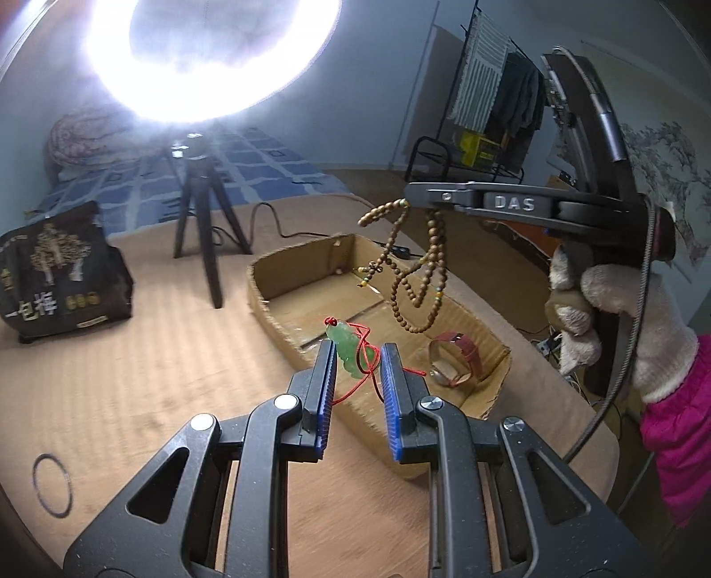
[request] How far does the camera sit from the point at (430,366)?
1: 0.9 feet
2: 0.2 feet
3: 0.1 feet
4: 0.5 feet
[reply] 1
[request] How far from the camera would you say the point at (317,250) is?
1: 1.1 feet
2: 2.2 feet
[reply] 1
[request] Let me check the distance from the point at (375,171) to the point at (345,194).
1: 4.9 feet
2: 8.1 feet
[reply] 1
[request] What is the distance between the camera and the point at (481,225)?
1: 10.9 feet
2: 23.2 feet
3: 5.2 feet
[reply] 3
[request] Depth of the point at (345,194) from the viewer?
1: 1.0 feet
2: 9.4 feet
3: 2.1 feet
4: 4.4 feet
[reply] 3
